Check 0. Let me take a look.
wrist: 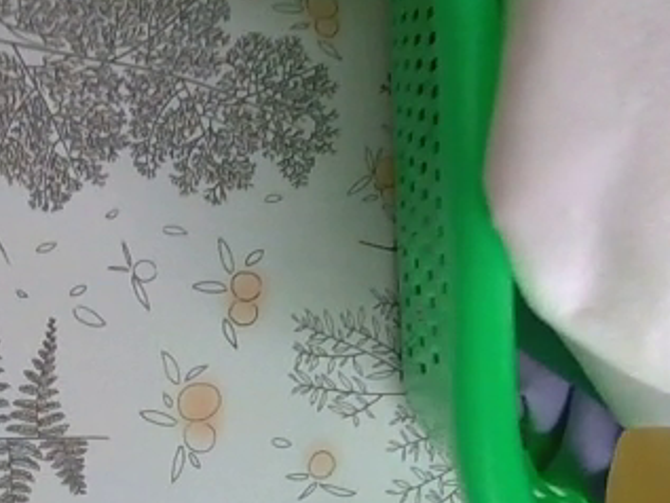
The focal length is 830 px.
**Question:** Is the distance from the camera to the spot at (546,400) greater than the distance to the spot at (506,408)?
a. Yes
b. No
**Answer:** a.

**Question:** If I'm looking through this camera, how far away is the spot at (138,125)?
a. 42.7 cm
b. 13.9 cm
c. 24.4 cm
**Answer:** c.

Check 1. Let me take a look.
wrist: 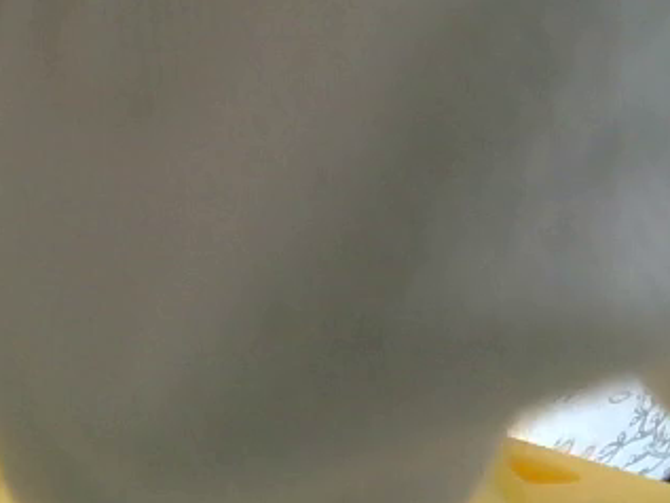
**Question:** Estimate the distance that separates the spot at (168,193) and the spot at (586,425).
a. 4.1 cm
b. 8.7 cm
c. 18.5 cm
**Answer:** c.

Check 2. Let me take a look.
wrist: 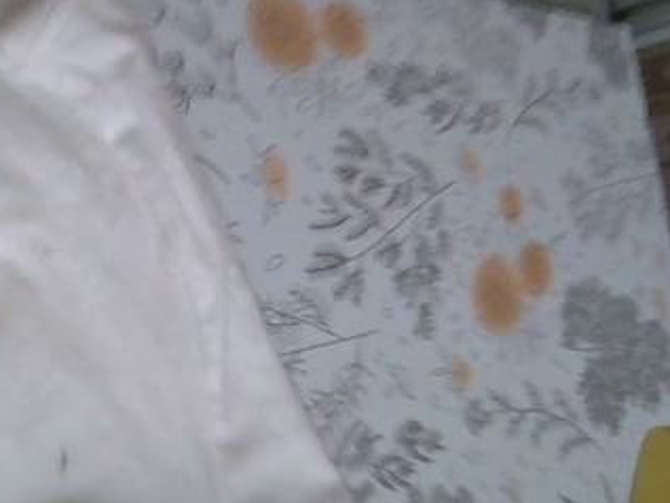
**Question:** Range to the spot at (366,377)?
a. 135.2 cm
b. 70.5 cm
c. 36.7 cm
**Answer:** c.

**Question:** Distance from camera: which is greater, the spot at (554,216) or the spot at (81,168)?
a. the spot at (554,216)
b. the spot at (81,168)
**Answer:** a.

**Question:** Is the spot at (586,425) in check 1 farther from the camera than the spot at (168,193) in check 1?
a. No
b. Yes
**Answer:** b.

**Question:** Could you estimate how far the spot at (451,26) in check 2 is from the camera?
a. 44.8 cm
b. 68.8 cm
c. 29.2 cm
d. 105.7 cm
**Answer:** a.

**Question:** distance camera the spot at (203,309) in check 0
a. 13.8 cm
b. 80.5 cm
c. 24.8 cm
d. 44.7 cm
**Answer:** c.

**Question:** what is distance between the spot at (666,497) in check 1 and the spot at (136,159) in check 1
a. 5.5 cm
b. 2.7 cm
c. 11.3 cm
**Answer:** a.

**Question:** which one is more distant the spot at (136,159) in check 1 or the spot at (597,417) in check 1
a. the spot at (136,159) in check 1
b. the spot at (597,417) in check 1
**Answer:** b.

